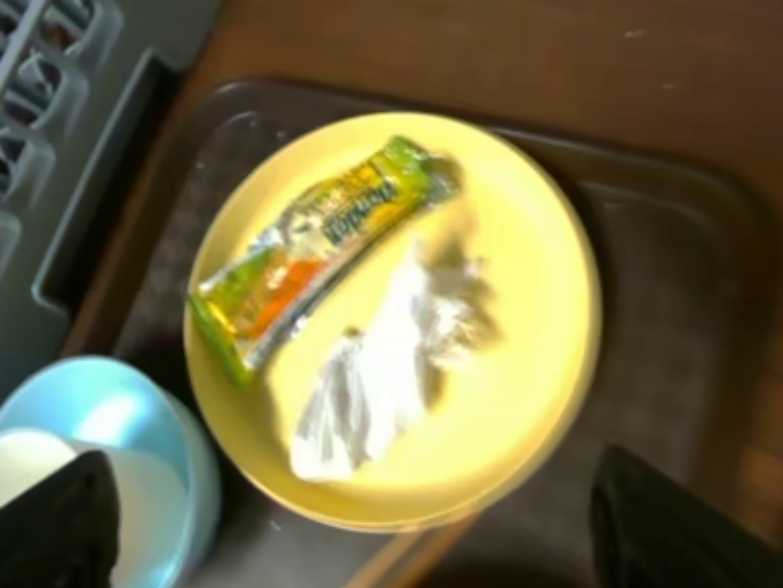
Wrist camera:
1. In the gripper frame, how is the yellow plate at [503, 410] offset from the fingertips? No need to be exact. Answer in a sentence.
It's 67 millimeters to the right, 100 millimeters down and 155 millimeters forward in the gripper's frame.
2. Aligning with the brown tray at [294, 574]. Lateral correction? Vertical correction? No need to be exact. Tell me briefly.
Go 21 millimeters to the left and 177 millimeters down.
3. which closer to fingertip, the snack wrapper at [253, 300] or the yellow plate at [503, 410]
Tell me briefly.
Should be the yellow plate.
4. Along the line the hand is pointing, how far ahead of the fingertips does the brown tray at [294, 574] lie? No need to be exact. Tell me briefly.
Still 139 millimeters.
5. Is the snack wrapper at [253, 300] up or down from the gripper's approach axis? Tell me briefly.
Go down.
